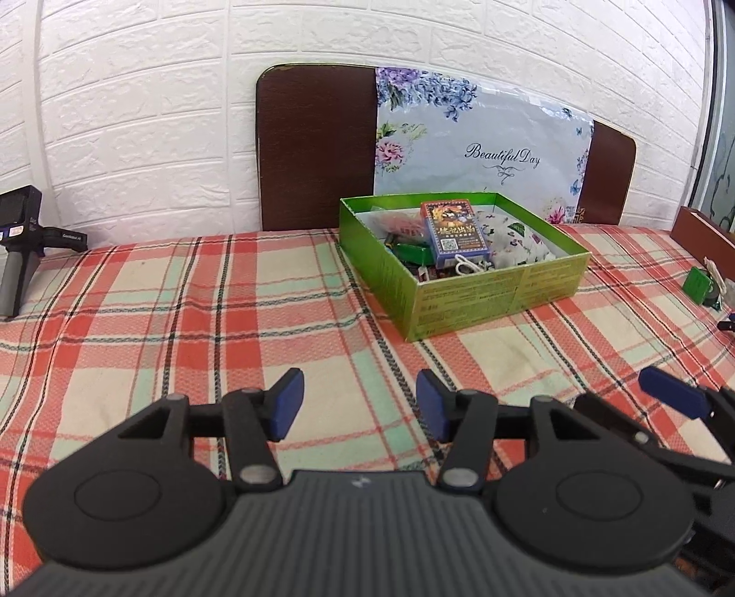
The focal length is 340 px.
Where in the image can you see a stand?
(23,239)

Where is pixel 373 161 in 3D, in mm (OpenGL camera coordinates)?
(23, 196, -472)

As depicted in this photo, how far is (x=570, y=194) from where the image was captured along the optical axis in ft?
1.942

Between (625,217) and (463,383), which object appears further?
(625,217)

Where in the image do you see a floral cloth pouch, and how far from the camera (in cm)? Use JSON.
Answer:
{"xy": [510, 239], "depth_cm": 34.0}

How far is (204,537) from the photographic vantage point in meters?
0.042

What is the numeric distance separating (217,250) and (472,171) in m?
0.414

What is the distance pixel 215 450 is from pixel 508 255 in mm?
321

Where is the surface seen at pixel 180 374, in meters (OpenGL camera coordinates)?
(-0.153, -0.067, -0.262)

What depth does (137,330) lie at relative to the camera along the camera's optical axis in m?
0.296

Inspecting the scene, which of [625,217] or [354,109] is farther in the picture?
[625,217]

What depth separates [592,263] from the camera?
0.483m

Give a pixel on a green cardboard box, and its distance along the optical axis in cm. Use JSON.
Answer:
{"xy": [477, 294], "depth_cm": 31.1}

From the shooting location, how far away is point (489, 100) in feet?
1.478

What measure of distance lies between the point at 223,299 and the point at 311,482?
1.070 feet

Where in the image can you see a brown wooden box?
(703, 234)

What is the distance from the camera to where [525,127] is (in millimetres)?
490

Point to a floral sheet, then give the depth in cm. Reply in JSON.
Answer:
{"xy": [477, 137], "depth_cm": 48.3}

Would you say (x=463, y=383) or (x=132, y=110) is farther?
(x=132, y=110)

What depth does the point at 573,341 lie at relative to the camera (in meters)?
0.331

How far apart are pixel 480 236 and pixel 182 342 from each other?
0.316 metres

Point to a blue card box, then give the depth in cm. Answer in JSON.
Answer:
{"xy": [453, 227], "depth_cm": 35.0}

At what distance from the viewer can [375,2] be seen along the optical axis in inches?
13.77
